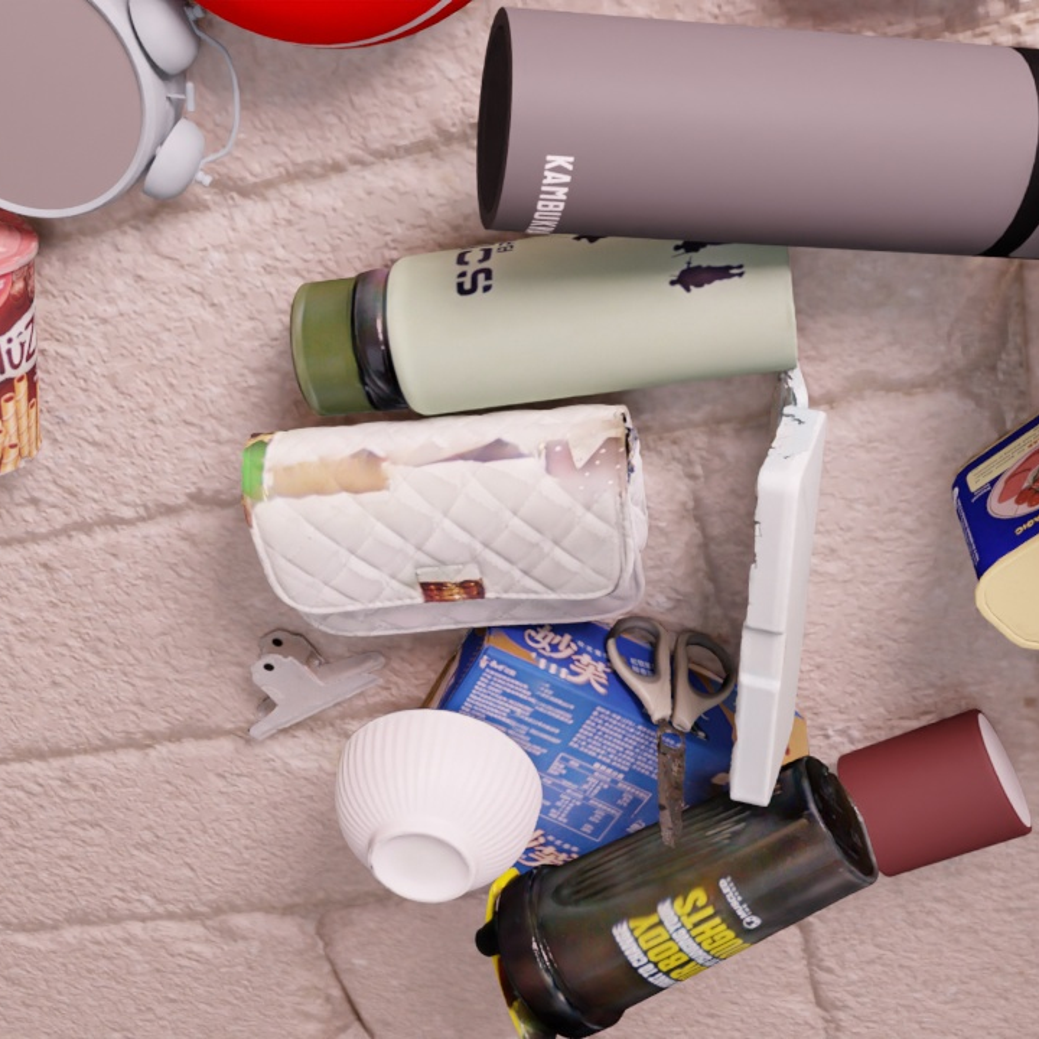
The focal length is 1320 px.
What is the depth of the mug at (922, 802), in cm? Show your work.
Opposite edges: (859, 817), (1012, 764)
True size parallel to the image plane ~ 9.3 cm
Apparent size = sqrt((1012 - 859)**2 + (817 - 764)**2) = 162 px
Distance = focal length * true size / apparent size = 1320 * 9.3 / 162 = 75.8 cm
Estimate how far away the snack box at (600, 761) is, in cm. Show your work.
Opposite edges: (425, 705), (735, 705)
True size parallel to the image plane ~ 18.3 cm
Apparent size = 735 - 425 = 310 px
Distance = focal length * true size / apparent size = 1320 * 18.3 / 310 = 77.9 cm
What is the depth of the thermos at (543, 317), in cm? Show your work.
Opposite edges: (291, 352), (792, 288)
True size parallel to the image plane ~ 23.6 cm
Apparent size = sqrt((792 - 291)**2 + (352 - 288)**2) = 505 px
Distance = focal length * true size / apparent size = 1320 * 23.6 / 505 = 61.7 cm
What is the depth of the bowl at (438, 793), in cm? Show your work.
Opposite edges: (335, 802), (542, 802)
True size parallel to the image plane ~ 11.4 cm
Apparent size = 542 - 335 = 207 px
Distance = focal length * true size / apparent size = 1320 * 11.4 / 207 = 72.7 cm
